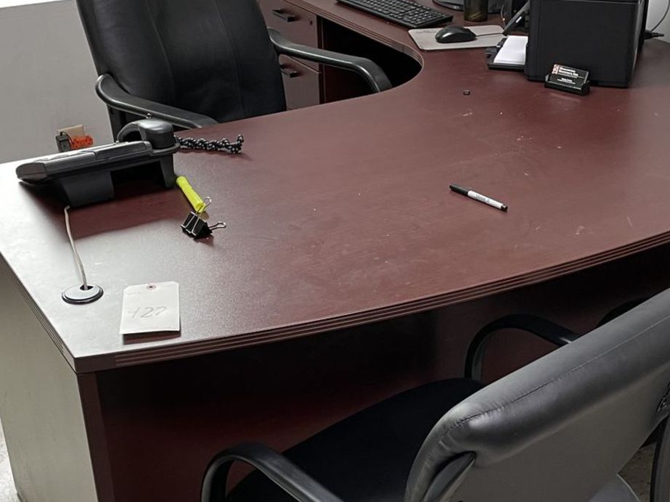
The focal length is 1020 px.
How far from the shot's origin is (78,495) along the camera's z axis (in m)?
1.67

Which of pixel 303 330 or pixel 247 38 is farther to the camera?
pixel 247 38

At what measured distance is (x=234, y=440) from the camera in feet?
5.67

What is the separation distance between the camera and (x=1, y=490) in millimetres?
2346

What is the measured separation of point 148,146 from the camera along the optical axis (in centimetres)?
181

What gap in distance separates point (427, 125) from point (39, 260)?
2.96 feet

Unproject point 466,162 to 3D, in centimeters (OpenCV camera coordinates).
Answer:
(26, -17, 197)

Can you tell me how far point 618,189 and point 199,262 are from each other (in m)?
0.77

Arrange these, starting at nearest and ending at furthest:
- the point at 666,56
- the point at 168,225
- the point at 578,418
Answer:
the point at 578,418 → the point at 168,225 → the point at 666,56

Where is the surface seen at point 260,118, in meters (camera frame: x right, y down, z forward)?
(-0.16, -0.28, 2.24)

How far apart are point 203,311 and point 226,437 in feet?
1.10

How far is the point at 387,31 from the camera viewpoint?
286 cm

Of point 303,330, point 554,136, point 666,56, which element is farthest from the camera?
point 666,56

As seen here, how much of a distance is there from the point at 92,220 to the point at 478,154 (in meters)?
0.75

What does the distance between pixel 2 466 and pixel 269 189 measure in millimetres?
1048

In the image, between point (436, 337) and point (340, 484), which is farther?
point (436, 337)

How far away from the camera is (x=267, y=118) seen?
88.6 inches

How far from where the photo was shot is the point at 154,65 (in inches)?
103

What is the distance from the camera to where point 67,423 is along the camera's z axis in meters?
1.60

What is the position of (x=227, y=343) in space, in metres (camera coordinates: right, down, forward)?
(-0.15, 0.13, 1.41)

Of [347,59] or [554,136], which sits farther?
[347,59]

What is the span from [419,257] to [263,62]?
135 cm

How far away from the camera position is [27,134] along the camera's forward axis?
3.41 metres
